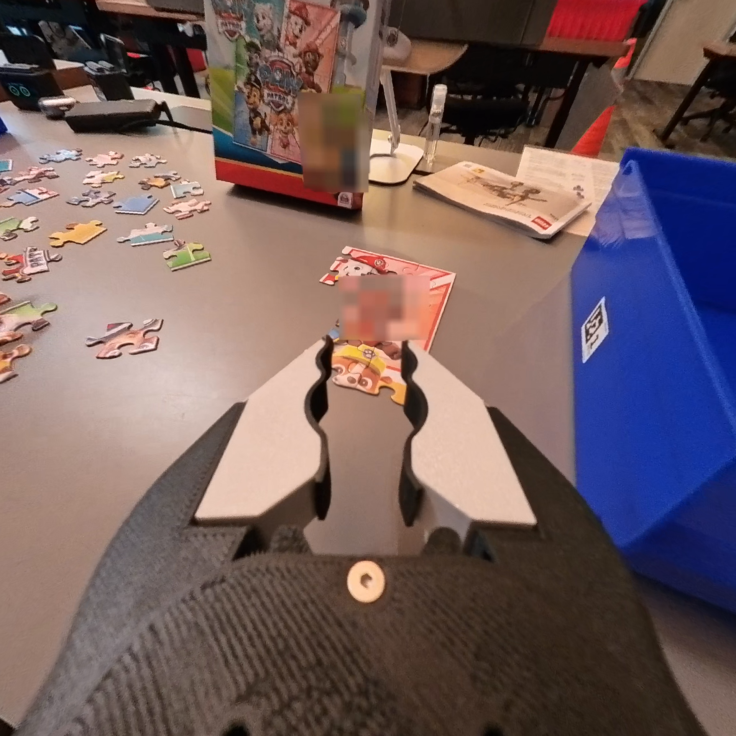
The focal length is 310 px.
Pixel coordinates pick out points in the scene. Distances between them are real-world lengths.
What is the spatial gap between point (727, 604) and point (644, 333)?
0.366 ft

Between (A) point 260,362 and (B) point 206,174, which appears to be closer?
(A) point 260,362

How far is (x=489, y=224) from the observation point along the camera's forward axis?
1.223ft

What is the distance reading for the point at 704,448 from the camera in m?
0.10

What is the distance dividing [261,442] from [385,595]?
0.05m

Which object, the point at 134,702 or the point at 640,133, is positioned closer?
the point at 134,702

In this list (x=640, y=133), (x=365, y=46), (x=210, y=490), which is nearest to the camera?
(x=210, y=490)

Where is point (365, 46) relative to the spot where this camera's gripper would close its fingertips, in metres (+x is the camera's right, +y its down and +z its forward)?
(-0.002, -0.279, 0.129)

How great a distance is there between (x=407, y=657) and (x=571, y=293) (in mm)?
328

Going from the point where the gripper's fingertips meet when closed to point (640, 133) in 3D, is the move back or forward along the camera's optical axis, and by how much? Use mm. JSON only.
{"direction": "forward", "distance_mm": 2986}

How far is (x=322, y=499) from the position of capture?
0.251 feet

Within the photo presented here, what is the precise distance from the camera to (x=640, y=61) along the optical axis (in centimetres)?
467.3

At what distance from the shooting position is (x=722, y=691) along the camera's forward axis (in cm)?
12.7

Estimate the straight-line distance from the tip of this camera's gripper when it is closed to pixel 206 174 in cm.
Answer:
42.8

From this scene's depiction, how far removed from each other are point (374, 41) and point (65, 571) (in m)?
0.44

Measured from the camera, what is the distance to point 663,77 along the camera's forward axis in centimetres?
466.3

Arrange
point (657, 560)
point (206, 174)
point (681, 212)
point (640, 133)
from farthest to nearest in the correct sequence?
point (640, 133) > point (206, 174) > point (681, 212) > point (657, 560)

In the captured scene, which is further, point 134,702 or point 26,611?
point 26,611

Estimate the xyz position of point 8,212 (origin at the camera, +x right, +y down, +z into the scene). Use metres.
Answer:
(-0.391, -0.169, 0.336)

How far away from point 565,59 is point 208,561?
1924 millimetres

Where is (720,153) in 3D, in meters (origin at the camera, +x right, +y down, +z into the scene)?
(3.219, -1.961, 2.823)

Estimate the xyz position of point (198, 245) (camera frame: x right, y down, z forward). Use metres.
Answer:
(-0.172, -0.125, 0.313)

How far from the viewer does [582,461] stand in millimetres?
176

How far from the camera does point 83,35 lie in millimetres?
2248

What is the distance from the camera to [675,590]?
0.15 m

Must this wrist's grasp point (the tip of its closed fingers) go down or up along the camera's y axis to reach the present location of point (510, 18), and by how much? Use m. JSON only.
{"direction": "up", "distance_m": 0.309}

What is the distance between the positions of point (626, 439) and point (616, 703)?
0.13 m
